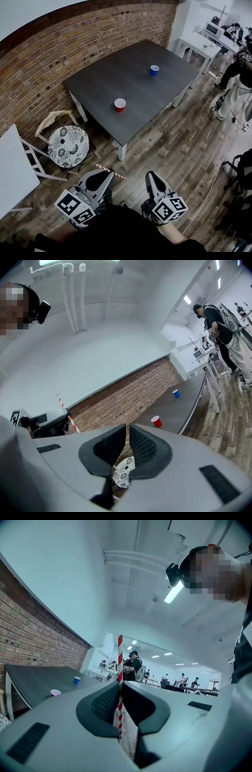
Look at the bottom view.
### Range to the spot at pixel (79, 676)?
That's 1168 mm.

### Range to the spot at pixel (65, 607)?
That's 718 mm.

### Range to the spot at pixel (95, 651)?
That's 2327 mm.

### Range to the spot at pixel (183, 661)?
That's 5477 mm.

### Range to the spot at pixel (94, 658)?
That's 2397 mm.

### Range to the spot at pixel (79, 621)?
That's 1120 mm.

